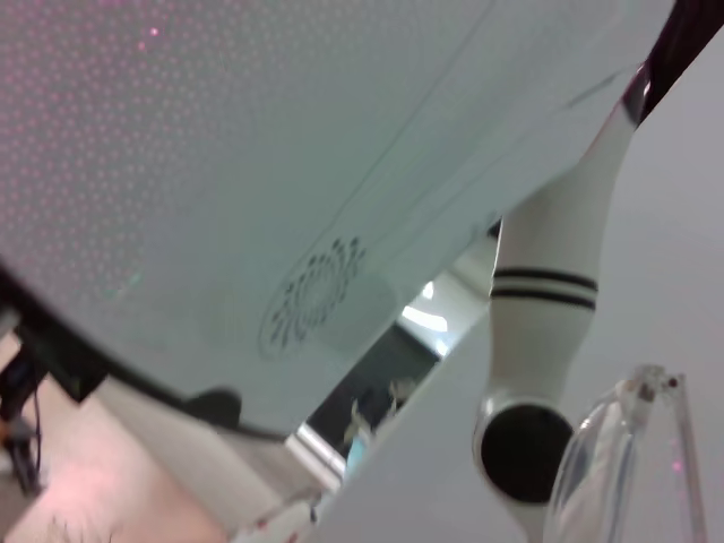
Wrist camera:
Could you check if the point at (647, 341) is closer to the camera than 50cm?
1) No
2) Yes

1

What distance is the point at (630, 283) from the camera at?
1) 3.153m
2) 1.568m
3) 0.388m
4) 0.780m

4

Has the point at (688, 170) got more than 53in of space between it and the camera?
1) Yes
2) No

2

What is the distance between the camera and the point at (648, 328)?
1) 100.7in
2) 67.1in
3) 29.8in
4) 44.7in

3

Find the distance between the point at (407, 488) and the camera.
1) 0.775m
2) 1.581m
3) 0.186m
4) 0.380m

1

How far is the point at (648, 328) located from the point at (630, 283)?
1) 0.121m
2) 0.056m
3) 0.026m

2

